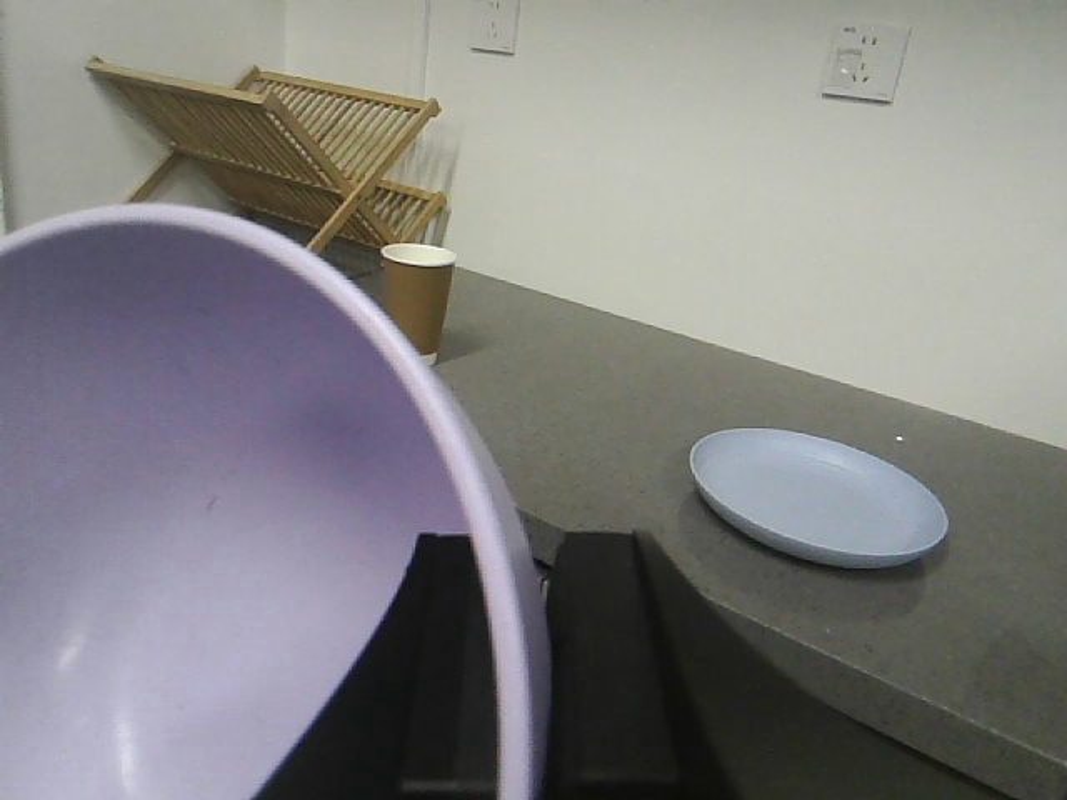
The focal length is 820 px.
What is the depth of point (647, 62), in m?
1.20
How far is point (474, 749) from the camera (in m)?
0.08
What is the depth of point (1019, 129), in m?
0.97
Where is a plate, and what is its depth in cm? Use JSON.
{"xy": [817, 499], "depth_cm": 78.2}
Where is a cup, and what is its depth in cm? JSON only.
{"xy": [417, 267], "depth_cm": 93.5}
